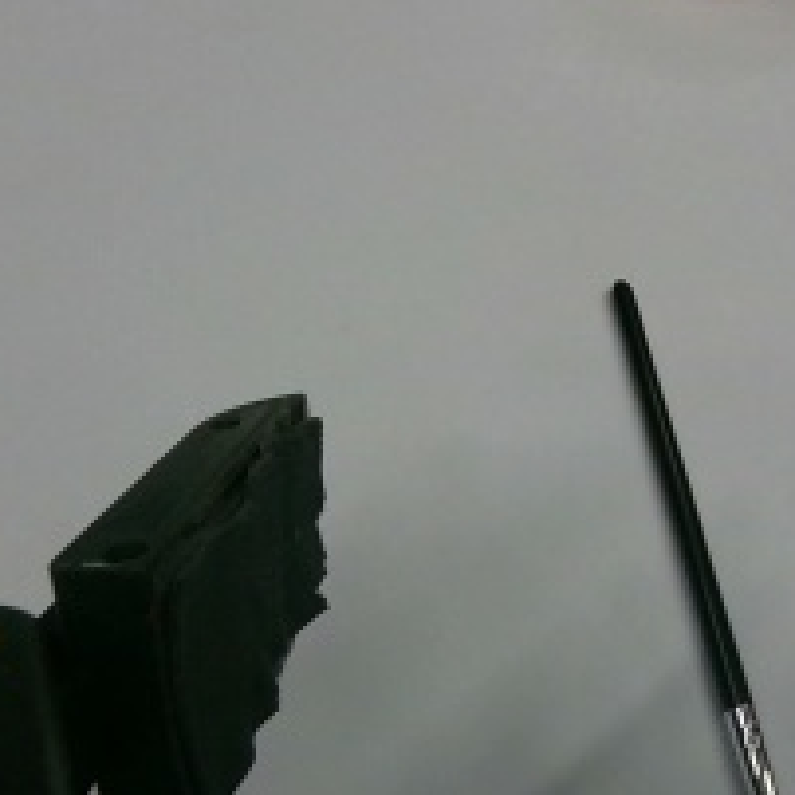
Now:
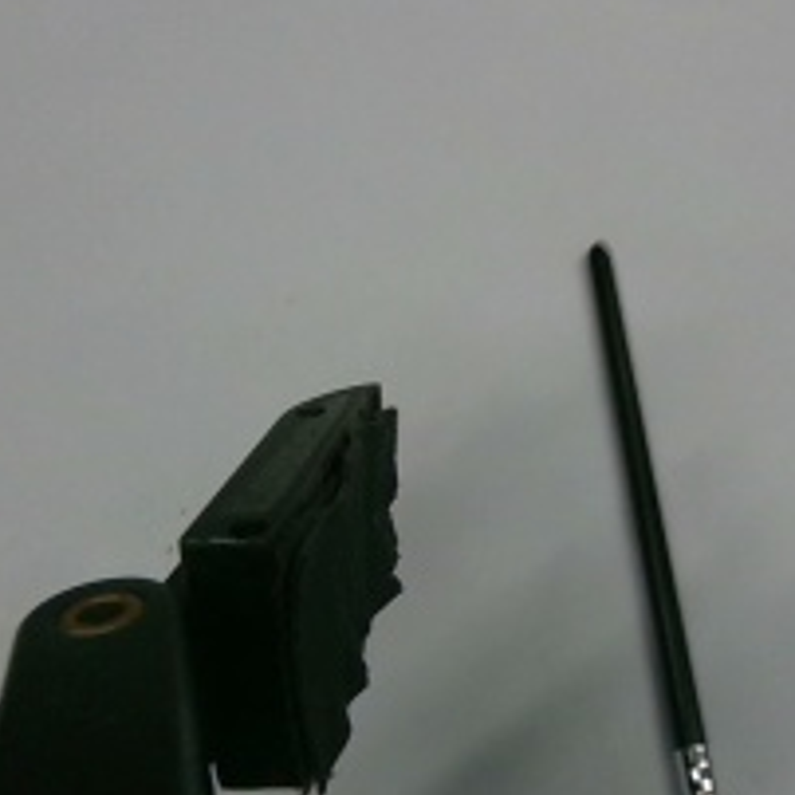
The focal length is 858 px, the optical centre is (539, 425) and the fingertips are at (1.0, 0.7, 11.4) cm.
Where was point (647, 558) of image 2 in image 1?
[691, 571]
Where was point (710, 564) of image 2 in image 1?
[752, 576]
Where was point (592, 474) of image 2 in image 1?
[632, 493]
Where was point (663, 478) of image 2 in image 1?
[702, 501]
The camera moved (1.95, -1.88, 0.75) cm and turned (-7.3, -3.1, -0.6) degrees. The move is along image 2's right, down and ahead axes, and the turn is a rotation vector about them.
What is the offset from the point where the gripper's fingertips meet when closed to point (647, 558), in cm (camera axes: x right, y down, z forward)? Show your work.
In image 1: (691, 571)
Lens distortion: small
Corrected for the turn = (691, 571) rotated by (7.3, 3.1, 0.6) degrees = (736, 463)
Shift in y = 463 - 558 = -95 px
Pixels from centre = 463 - 425 = 38 px
Depth = (focal length × move down - pixels from centre × move ahead) / shift = (858 × (-1.88) - 38 × 0.75) / (-95) = (-1613.04 - 28.5) / (-95) = -1641.54 / (-95) = 17.3 cm
Right of the camera = (x - centre x) × depth / focal length = (647 - 539) × 17.3 / 858 = 2.2 cm
Down from the camera = (y - centre y) × depth / focal length = (558 - 425) × 17.3 / 858 = 2.7 cm
Offset = (right, down, depth) - fingertips = (2.2, 2.7, 17.3) - (1.0, 0.7, 11.4) = (1.2, 2.0, 5.9) cm
Would closing now pinch that exact spot? no
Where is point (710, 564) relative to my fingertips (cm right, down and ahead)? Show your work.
In image 1: (752, 576)
Lens distortion: small
Corrected for the turn = (752, 576) rotated by (7.3, 3.1, 0.6) degrees = (798, 469)
Shift in y = 469 - 564 = -95 px
Pixels from centre = 469 - 425 = 44 px
Depth = (focal length × move down - pixels from centre × move ahead) / shift = (858 × (-1.88) - 44 × 0.75) / (-95) = (-1613.04 - 33) / (-95) = -1646.04 / (-95) = 17.3 cm
Right of the camera = (x - centre x) × depth / focal length = (710 - 539) × 17.3 / 858 = 3.4 cm
Down from the camera = (y - centre y) × depth / focal length = (564 - 425) × 17.3 / 858 = 2.8 cm
Offset = (right, down, depth) - fingertips = (3.4, 2.8, 17.3) - (1.0, 0.7, 11.4) = (2.4, 2.1, 5.9) cm
Would closing now pinch that exact spot? no
